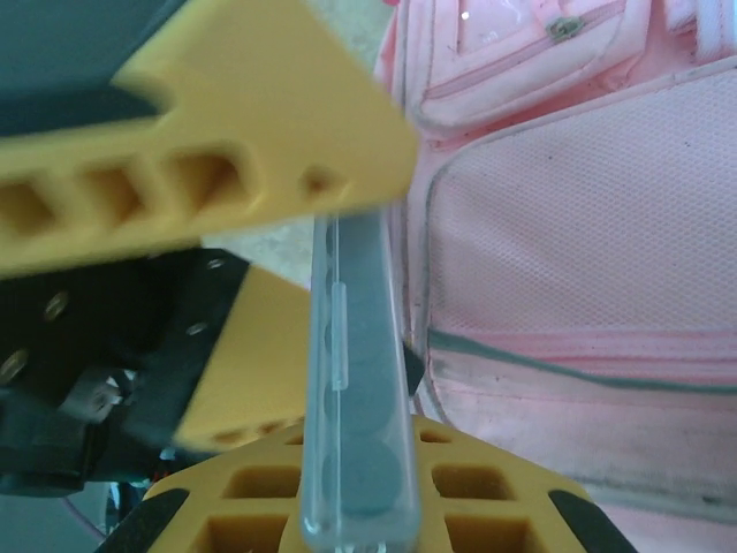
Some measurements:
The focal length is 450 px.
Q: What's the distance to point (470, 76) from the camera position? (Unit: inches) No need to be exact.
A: 9 inches, roughly.
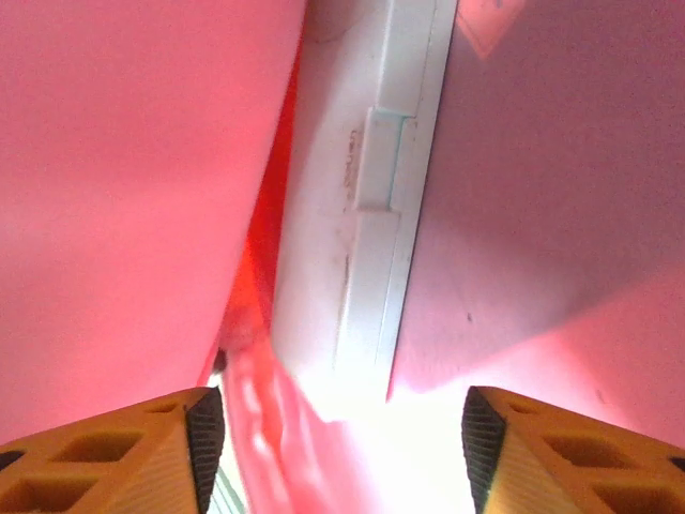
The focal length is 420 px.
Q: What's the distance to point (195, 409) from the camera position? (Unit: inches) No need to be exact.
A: 3 inches, roughly.
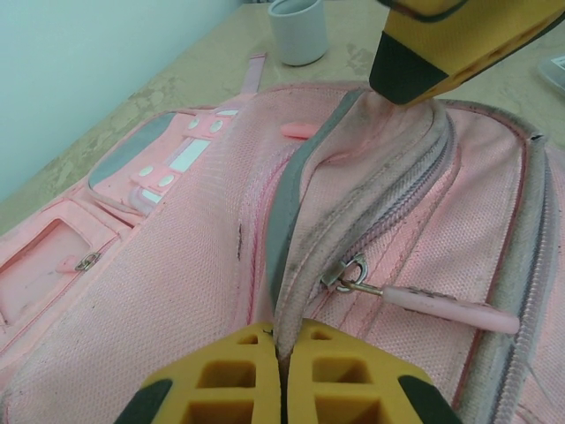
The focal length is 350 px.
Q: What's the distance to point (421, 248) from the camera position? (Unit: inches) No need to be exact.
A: 5 inches, roughly.
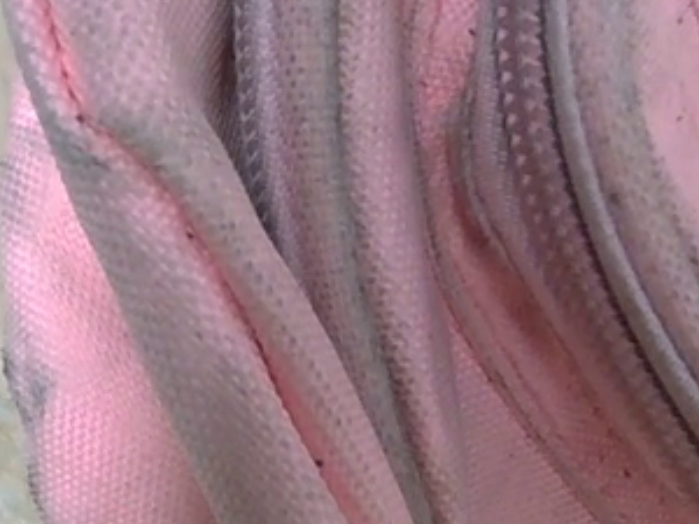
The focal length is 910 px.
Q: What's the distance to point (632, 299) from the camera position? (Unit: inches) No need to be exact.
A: 5 inches, roughly.
